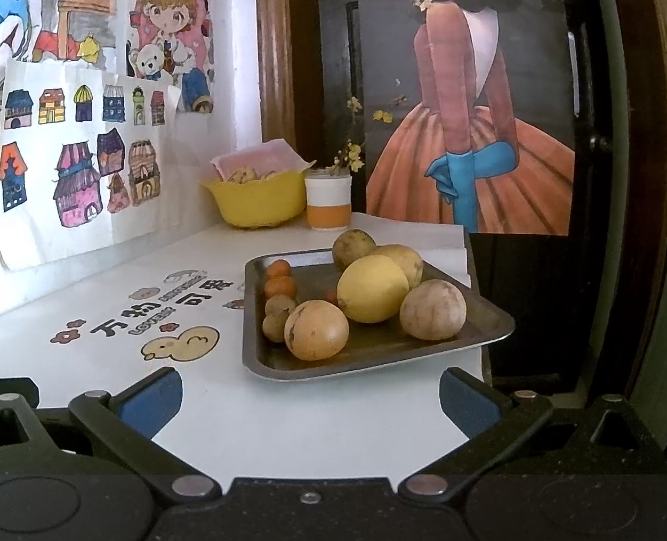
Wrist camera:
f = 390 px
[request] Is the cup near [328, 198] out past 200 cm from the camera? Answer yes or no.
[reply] no
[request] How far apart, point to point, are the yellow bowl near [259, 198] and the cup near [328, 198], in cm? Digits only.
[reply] 11.9
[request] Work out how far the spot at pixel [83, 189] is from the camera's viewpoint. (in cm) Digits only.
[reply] 45.0
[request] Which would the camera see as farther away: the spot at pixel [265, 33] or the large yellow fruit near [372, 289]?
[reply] spot at pixel [265, 33]
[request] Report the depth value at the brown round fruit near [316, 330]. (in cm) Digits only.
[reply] 27.2
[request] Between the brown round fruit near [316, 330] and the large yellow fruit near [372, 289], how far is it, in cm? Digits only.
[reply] 6.8
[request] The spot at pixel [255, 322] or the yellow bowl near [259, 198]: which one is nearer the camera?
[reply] spot at pixel [255, 322]
